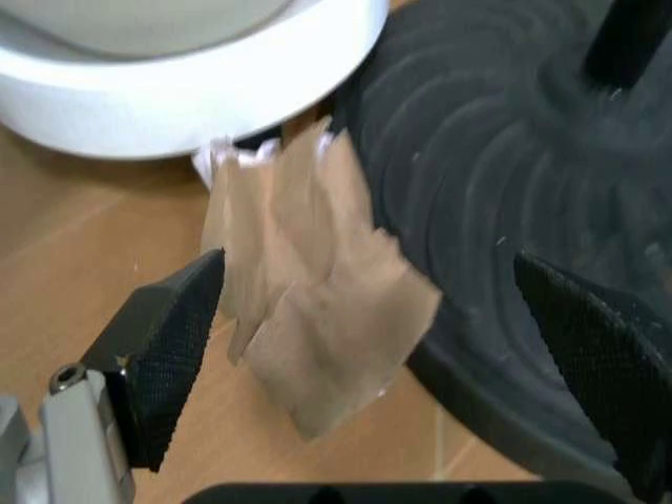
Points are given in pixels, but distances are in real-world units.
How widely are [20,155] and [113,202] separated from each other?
114mm

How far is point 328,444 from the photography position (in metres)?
0.21

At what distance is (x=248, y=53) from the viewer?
216mm

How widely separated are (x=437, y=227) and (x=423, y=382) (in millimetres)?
74

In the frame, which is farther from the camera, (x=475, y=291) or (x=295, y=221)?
(x=475, y=291)

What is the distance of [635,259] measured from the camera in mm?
201

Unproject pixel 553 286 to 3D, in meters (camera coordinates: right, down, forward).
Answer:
(0.066, 0.007, 0.099)

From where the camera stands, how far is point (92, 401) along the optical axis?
0.06 meters

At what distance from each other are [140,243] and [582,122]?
0.35 meters

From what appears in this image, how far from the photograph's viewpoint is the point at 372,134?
0.25 metres

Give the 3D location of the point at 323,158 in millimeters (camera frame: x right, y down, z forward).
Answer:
(-4, -33, 156)

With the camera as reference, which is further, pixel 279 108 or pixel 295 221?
pixel 279 108

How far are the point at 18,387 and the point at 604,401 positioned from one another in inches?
12.41

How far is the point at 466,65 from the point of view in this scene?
27.0cm

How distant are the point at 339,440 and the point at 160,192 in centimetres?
22.1

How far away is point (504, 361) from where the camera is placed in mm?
184

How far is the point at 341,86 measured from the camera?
0.28 metres

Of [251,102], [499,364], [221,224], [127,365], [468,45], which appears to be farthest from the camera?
[468,45]

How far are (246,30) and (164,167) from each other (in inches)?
5.67

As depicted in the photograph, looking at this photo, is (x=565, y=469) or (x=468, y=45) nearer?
(x=565, y=469)

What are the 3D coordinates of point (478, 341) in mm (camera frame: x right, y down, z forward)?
(82, 37, 188)

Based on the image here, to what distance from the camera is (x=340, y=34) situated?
241mm

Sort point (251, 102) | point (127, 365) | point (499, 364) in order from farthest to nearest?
point (251, 102), point (499, 364), point (127, 365)
